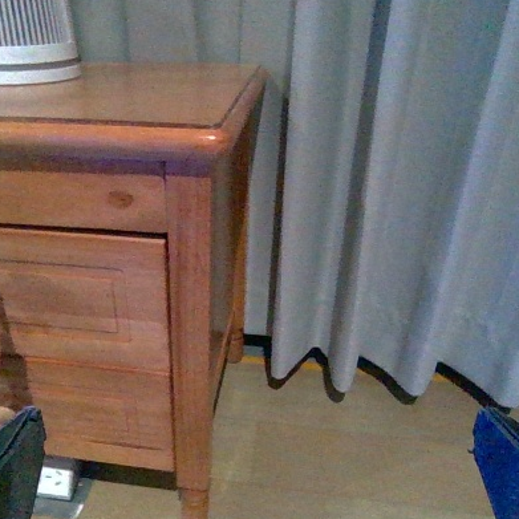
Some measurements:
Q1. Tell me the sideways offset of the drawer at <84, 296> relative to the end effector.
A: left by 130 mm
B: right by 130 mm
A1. A

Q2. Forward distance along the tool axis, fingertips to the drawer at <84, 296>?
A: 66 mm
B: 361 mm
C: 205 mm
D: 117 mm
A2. B

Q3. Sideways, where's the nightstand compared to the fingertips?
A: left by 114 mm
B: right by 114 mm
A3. A

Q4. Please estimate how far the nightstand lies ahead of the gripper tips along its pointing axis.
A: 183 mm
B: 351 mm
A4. B

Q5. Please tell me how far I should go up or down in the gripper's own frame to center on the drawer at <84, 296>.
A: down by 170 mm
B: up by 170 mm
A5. A

